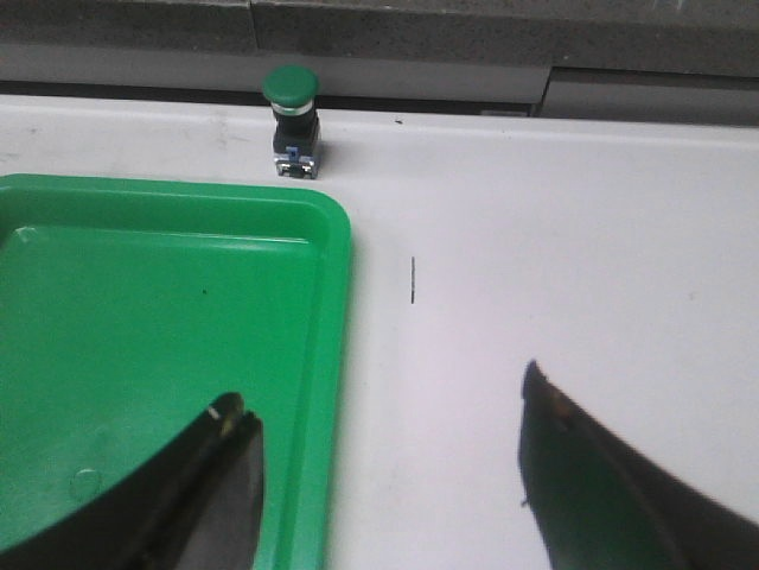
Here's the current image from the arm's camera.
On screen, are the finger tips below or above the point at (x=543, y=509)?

Above.

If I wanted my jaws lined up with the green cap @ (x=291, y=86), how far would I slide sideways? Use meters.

Left: 0.062 meters.

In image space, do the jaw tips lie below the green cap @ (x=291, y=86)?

Yes.

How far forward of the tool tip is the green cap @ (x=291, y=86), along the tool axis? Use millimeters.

308 millimeters.

